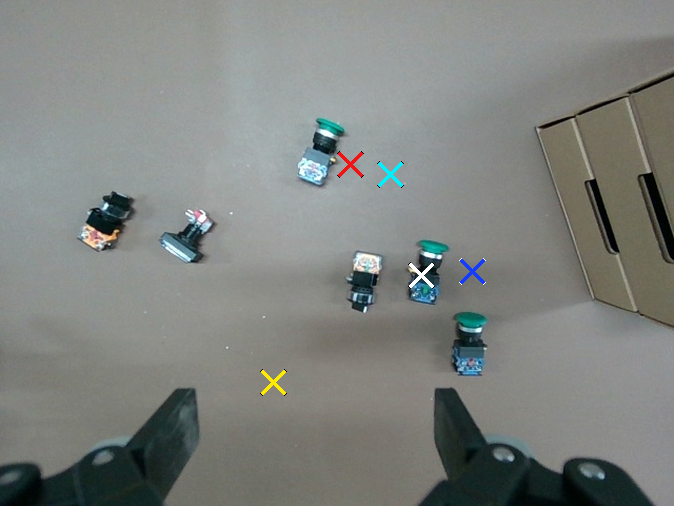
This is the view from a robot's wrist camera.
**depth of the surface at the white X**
20.5 inches

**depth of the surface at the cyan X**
20.8 inches

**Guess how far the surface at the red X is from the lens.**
20.8 inches

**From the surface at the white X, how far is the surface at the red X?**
6.7 inches

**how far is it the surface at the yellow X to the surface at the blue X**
12.2 inches

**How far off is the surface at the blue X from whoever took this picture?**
21.3 inches

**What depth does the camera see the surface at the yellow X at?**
22.2 inches

